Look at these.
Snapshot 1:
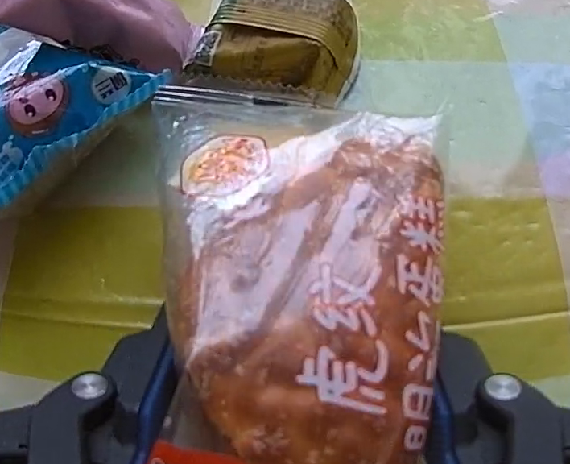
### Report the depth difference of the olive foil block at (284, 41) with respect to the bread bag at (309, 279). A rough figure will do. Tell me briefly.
The olive foil block at (284, 41) sits 6cm further back.

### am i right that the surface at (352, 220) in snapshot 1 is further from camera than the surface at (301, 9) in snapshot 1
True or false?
False.

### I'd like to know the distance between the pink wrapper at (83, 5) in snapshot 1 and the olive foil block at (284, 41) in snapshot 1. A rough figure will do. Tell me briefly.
Around 6cm, point to point.

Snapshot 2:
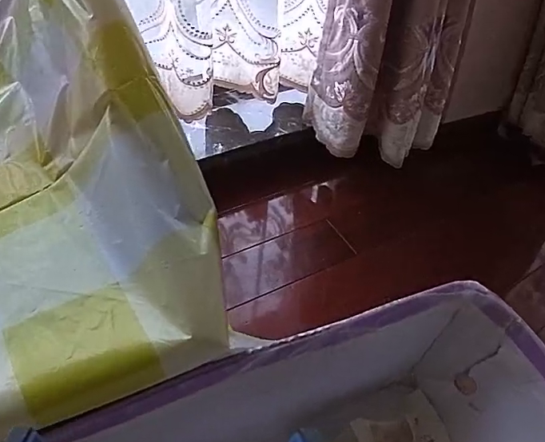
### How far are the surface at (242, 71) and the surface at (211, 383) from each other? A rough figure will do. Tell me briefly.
I'd say 102cm.

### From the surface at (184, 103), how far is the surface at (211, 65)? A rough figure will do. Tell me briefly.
The distance is about 11cm.

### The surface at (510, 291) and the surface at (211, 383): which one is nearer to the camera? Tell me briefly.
Looks like the surface at (211, 383).

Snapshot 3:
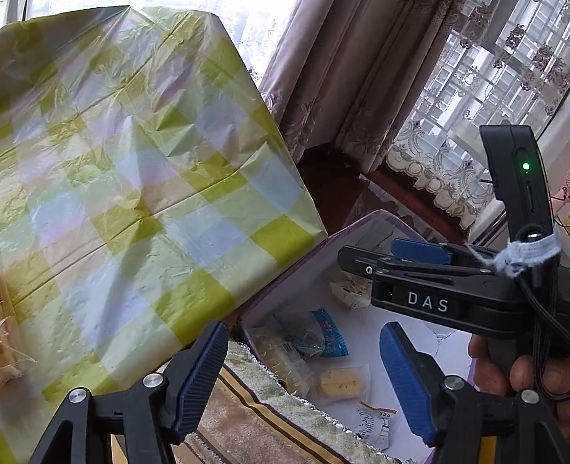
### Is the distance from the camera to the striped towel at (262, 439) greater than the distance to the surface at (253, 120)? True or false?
False.

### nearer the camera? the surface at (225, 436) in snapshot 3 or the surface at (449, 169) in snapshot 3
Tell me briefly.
The surface at (225, 436) in snapshot 3.

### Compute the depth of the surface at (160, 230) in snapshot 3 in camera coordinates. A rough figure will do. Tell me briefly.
About 24cm.

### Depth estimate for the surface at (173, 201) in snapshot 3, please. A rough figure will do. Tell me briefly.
Around 26cm.

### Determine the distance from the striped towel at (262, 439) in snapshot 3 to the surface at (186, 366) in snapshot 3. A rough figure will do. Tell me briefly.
Around 8cm, point to point.

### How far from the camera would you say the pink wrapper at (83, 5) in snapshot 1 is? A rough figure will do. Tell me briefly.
The pink wrapper at (83, 5) in snapshot 1 sits about 13cm away.

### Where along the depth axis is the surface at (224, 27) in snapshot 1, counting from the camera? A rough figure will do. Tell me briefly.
It's about 15cm away.

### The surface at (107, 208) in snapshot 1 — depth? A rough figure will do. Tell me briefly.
Depth: 15cm.

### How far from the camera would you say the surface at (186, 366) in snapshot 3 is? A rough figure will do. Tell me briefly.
Estimated at 8cm.

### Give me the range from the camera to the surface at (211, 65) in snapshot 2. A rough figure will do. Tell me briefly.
Approximately 105cm.

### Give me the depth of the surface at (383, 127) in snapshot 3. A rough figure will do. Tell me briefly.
Its depth is about 140cm.

